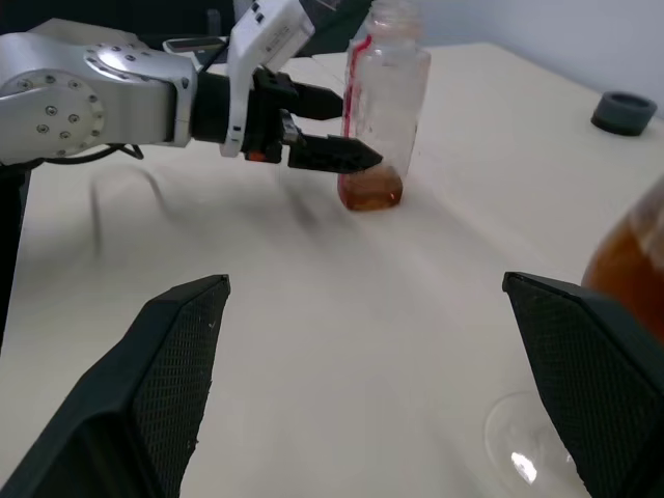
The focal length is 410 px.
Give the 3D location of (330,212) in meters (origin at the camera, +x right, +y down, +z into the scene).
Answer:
(0.003, -0.034, 0.368)

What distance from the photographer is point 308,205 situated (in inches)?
14.68

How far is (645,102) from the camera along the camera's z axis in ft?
1.777

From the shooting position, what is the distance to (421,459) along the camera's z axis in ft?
0.696

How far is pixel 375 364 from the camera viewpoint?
25.2cm

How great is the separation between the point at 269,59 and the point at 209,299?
0.779 ft

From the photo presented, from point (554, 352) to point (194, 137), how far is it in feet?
0.934

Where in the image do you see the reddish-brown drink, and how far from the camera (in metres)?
(369,189), 0.361 metres

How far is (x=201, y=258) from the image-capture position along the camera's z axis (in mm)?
312

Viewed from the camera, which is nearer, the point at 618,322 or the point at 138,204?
the point at 618,322

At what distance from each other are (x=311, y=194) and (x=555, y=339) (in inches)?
12.55

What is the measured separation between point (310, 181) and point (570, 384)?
34.6 cm

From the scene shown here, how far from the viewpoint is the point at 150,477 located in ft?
0.200

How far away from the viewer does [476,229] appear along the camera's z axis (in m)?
0.361

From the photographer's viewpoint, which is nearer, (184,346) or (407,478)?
(184,346)

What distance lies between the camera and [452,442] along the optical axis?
0.220m

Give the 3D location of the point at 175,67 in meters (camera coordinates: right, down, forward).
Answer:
(-0.103, -0.125, 0.278)

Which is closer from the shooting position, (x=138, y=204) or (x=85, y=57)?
(x=85, y=57)
